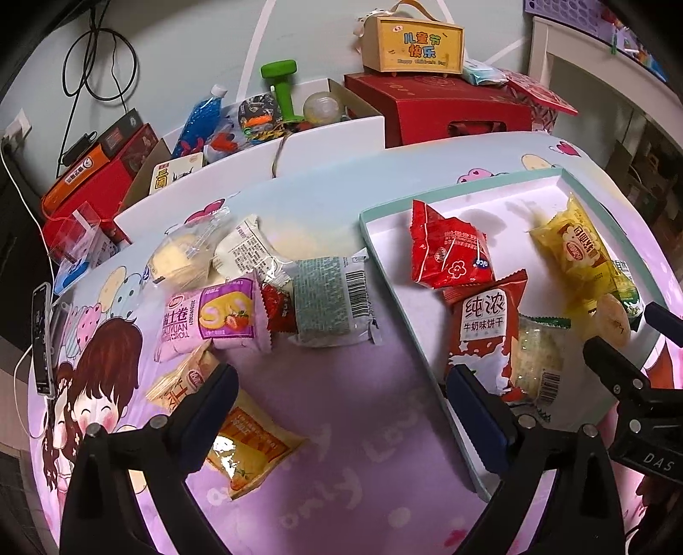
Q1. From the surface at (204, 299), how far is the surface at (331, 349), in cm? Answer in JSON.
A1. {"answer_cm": 10.0}

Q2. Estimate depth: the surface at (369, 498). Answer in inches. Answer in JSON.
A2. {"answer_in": 5.0}

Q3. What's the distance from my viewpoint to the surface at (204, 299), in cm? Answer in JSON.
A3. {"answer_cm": 17.4}

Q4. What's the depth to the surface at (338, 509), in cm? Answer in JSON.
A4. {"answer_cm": 12.4}

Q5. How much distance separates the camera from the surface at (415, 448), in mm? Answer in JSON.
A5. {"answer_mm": 140}

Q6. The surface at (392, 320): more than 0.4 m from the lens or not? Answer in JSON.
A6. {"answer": false}

